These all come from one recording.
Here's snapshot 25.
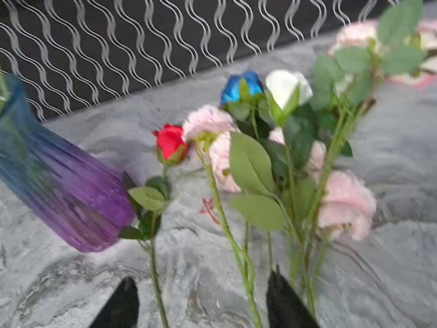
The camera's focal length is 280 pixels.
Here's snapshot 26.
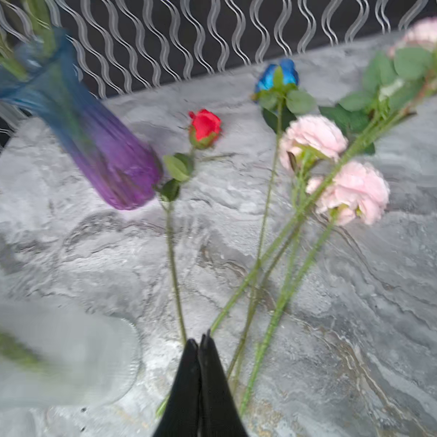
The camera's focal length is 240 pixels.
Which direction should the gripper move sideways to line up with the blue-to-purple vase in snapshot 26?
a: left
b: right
a
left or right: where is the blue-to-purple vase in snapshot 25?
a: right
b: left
b
